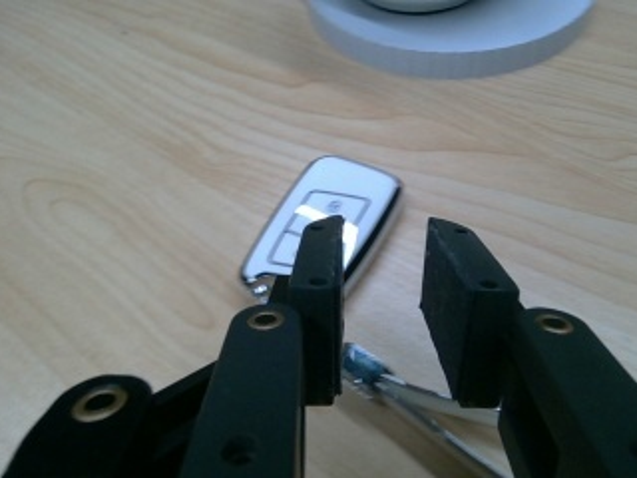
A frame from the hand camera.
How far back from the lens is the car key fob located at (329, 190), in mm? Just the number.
169
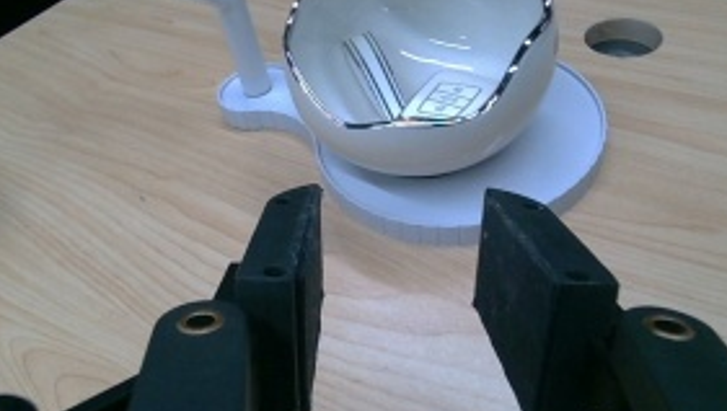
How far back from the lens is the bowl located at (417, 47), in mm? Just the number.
333
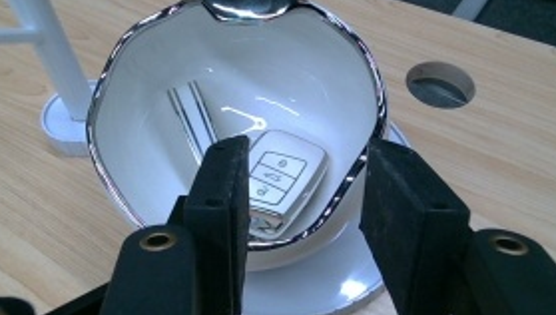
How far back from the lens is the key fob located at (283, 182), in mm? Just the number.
219
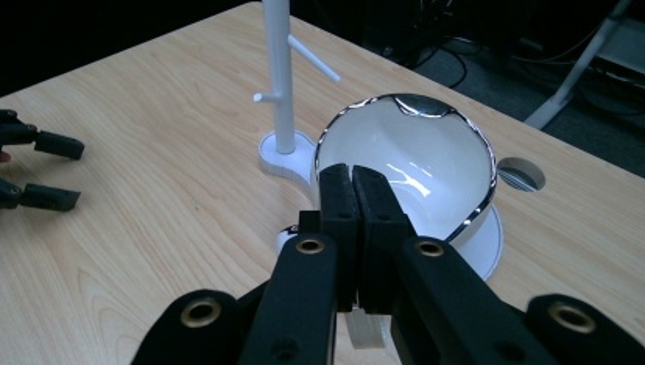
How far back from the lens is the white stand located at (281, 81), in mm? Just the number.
294
